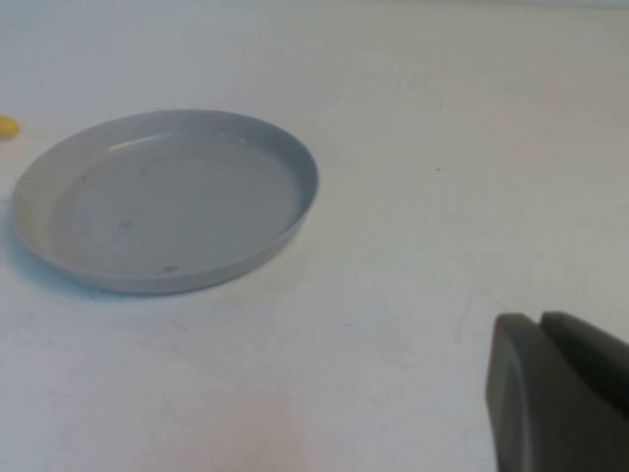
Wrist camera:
Tell me how far into the scene the spot at pixel (60, 19) sits, measured from the camera. (Unit: centimeters)

It's roughly 60 centimetres from the lens.

Tell me how far into the scene the spot at pixel (40, 389) sits, measured from the camera. (Unit: centimeters)

It's roughly 28 centimetres from the lens.

Tell me how far into the scene the spot at pixel (200, 204) sits, measured from the camera. (Unit: centimeters)

It's roughly 39 centimetres from the lens.

Tell me how far into the scene the spot at pixel (453, 59) sits, measured from the camera. (Unit: centimeters)

It's roughly 59 centimetres from the lens.

Tell me how far into the scene the grey-blue plate at pixel (166, 198) sits, measured from the camera. (Unit: centimeters)

It's roughly 39 centimetres from the lens.

Tell me how far into the scene the spot at pixel (70, 441) sits, measured from the camera. (Unit: centimeters)

It's roughly 26 centimetres from the lens.

How far from the camera would you say the spot at pixel (445, 253) is, in centimeters?

I'd say 37 centimetres.

Depth to the spot at pixel (465, 37), please. (Unit: centimeters)

It's 63 centimetres away.

